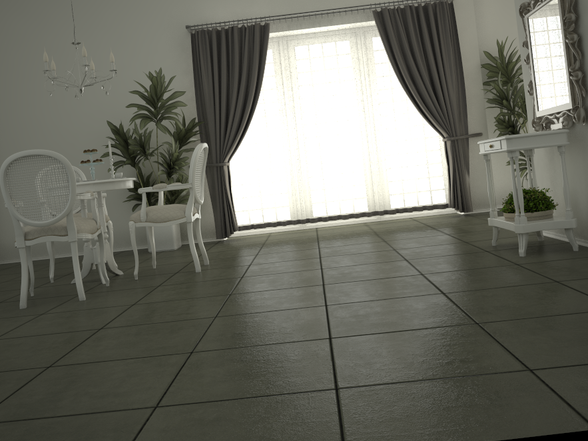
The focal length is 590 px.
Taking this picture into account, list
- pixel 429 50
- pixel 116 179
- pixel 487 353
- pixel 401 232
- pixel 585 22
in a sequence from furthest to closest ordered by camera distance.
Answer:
1. pixel 429 50
2. pixel 401 232
3. pixel 116 179
4. pixel 585 22
5. pixel 487 353

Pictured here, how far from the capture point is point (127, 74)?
7.26 m

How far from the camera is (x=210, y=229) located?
738cm

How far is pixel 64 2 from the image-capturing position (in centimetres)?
721

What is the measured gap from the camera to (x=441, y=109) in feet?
22.8

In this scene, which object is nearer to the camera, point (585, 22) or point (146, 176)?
point (585, 22)

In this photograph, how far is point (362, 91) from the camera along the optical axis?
7.16 m

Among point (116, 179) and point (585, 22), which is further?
point (116, 179)

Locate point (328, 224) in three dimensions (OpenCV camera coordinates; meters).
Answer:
(0.44, 0.04, 7.58)

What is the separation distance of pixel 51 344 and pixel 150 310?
678mm

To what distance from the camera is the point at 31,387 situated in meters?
2.30

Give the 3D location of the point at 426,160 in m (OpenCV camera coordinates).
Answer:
(1.61, -0.73, 7.14)

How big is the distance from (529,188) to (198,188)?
267 cm

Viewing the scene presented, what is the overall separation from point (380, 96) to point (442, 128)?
0.85 metres

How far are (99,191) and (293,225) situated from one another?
314cm

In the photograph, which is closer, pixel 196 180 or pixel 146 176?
pixel 196 180

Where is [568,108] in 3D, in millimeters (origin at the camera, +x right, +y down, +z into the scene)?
(1839, -752, 3902)

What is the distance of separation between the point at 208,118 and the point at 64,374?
496 cm

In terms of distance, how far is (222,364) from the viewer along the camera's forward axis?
232 centimetres

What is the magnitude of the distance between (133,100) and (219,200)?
66.8 inches

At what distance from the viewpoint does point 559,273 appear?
328 centimetres

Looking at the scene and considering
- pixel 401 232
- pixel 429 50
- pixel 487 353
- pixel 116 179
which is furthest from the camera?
pixel 429 50

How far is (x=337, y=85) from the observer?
7.18 meters
